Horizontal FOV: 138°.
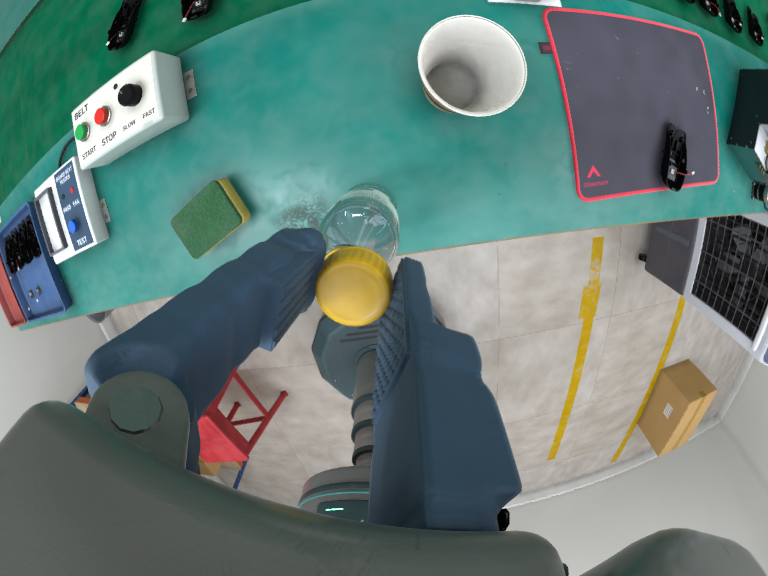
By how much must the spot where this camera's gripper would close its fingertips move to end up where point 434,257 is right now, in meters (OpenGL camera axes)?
(0.186, 0.113, -1.033)

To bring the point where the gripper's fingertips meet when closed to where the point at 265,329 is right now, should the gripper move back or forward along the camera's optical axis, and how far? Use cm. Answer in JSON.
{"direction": "back", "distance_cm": 4.7}

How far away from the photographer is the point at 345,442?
1.66 meters

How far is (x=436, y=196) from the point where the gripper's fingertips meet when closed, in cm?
24.4

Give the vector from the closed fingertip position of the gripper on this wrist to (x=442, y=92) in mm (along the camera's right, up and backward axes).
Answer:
(62, 214, -156)

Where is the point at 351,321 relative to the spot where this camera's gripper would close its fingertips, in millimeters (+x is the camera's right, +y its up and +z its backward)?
(-15, -14, 15)

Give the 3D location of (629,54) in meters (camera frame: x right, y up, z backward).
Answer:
(0.325, 0.310, -0.250)

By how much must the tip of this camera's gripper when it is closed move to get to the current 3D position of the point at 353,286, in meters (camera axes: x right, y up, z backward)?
(-0.014, 0.000, 0.022)

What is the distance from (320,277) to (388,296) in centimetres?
2.7

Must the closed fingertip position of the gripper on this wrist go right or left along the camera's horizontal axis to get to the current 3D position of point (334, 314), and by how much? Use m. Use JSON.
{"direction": "left", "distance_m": 0.022}

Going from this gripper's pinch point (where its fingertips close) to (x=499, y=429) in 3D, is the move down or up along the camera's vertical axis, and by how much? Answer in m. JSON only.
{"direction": "down", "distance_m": 0.030}

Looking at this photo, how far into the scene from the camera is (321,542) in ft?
0.09

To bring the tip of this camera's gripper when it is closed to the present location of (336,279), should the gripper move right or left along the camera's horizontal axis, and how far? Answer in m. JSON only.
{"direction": "left", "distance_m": 0.020}

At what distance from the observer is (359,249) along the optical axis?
0.13m

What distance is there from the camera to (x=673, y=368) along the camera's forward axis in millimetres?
1386

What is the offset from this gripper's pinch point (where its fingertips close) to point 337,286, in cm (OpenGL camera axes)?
(-2.0, 0.0, 2.2)

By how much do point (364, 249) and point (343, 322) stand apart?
0.102 feet

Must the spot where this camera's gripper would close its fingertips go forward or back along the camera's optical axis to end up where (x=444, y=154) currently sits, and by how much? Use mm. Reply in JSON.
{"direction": "forward", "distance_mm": 191}

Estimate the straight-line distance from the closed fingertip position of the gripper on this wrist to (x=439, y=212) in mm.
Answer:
246

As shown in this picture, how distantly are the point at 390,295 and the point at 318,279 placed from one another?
0.03 m
